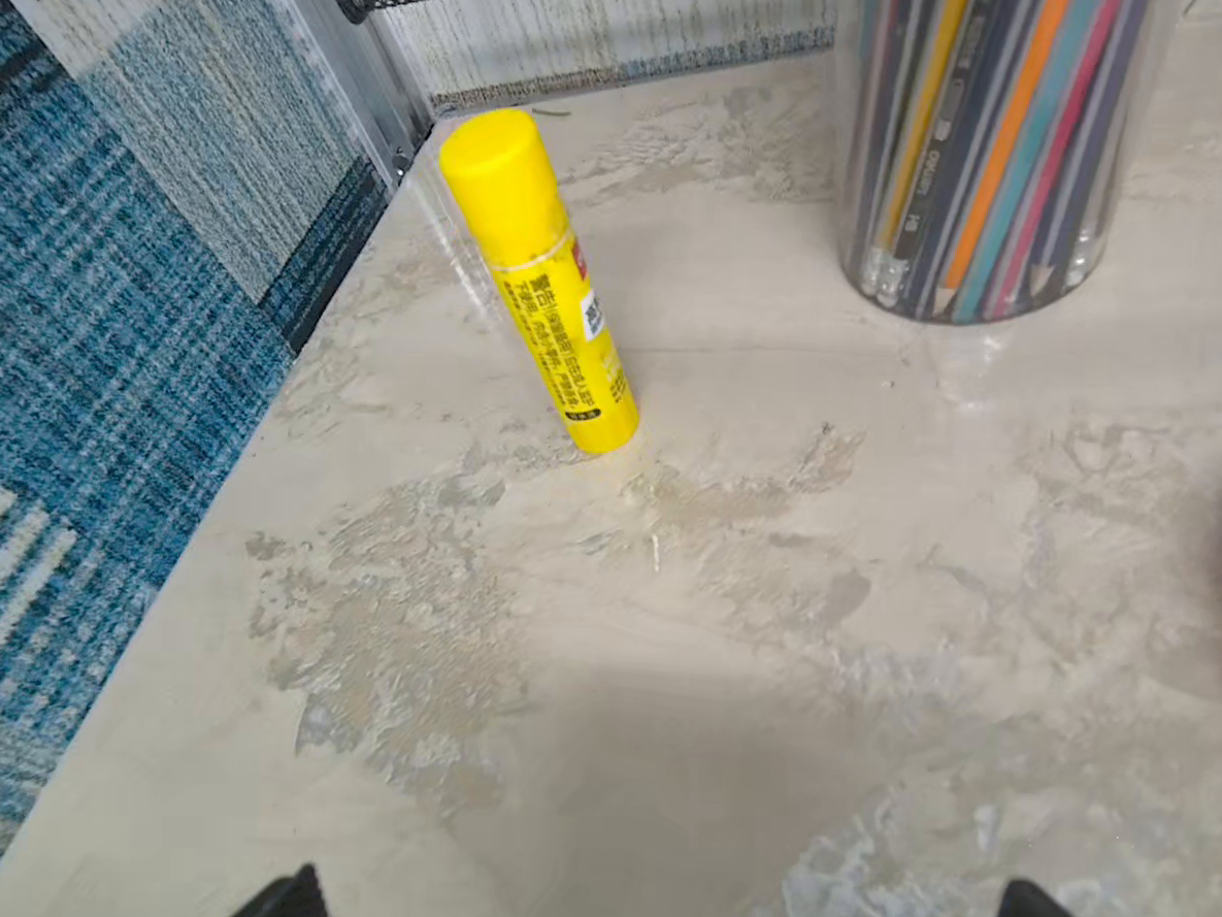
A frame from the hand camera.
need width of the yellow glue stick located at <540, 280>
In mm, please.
23 millimetres
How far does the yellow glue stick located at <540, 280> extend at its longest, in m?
0.096 metres
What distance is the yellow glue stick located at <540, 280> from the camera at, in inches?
6.9 inches
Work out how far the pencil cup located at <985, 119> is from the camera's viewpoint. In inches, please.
6.8 inches
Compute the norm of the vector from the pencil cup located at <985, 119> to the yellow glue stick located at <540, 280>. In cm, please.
11.7 centimetres
